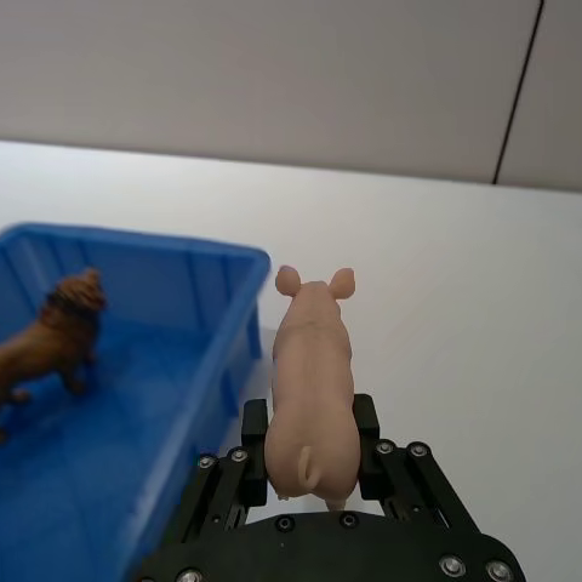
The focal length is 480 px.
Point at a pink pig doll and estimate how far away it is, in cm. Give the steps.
Pixel: (309, 377)
Edges: (272, 386), (353, 389)
Span in the image = √((353 - 272)² + (389 - 386)²) = 81 px
Physical span ≈ 2.7 cm
Depth = focal length × physical span / span in the image = 480 × 2.7 / 81 = 16.0 cm
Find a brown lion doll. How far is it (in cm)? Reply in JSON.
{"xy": [28, 357], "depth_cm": 25.3}
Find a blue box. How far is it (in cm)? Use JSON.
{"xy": [214, 352], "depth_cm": 22.5}
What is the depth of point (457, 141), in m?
0.485
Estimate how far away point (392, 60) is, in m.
0.452
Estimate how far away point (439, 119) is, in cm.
47.5
